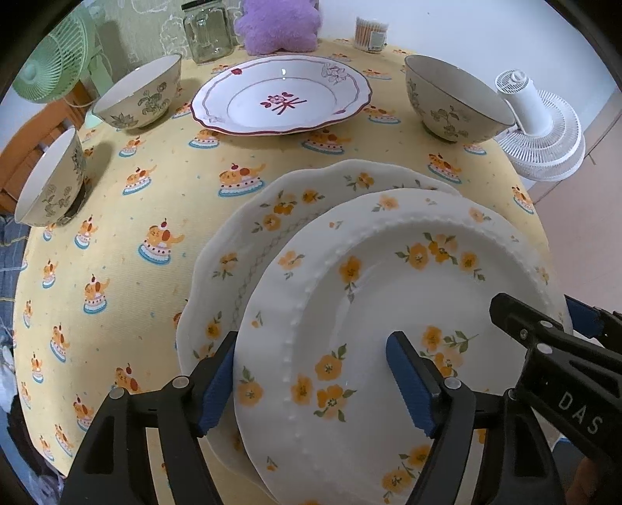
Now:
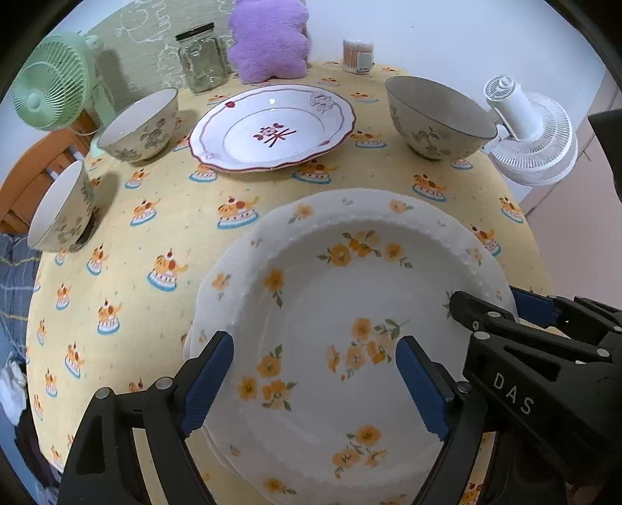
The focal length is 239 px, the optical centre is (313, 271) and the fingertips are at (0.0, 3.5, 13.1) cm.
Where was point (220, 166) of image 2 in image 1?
[224, 129]
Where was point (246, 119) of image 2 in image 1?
[252, 87]
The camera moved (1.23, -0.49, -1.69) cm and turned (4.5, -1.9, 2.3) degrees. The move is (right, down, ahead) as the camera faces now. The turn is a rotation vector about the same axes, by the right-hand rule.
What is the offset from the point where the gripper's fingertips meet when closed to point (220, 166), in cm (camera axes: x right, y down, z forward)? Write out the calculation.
In image 1: (224, 129)
Lens distortion: too large to triangulate
Estimated depth: about 18.0 cm
Right of the camera: about -8.0 cm
Down from the camera: about -9.0 cm
From the fingertips = (right, down, depth) - fingertips = (-8.0, -9.0, 18.0) - (0.0, 3.5, 13.1) = (-8.0, -12.5, 4.9) cm
Between the fingers? no
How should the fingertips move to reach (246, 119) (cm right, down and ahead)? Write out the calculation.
In image 1: (252, 87)
Lens distortion: too large to triangulate
Estimated depth: about 24.6 cm
Right of the camera: about -8.4 cm
Down from the camera: about -18.8 cm
From the fingertips = (right, down, depth) - fingertips = (-8.4, -18.8, 24.6) - (0.0, 3.5, 13.1) = (-8.4, -22.3, 11.5) cm
Between the fingers? no
